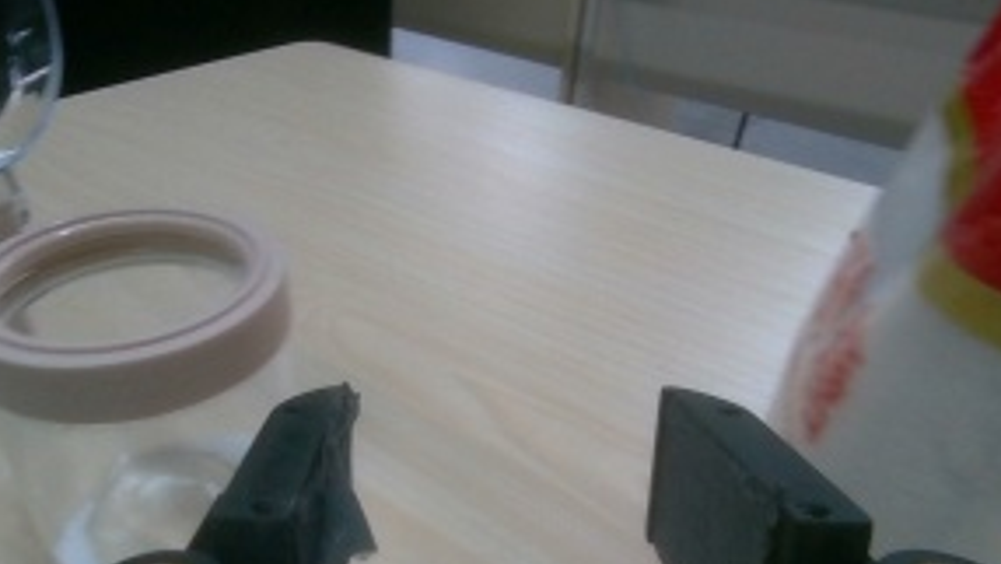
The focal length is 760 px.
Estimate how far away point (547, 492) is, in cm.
26.0
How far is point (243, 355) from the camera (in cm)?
17.7
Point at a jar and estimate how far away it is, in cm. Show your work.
Location: (169, 338)
Opposite edges: (2, 437), (289, 316)
Apparent span = sqrt((289 - 2)^2 + (437 - 316)^2) = 311 px
Real span ≈ 7.4 cm
Depth = focal length * real span / apparent span = 760 * 7.4 / 311 = 18.1 cm
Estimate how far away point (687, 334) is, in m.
0.336
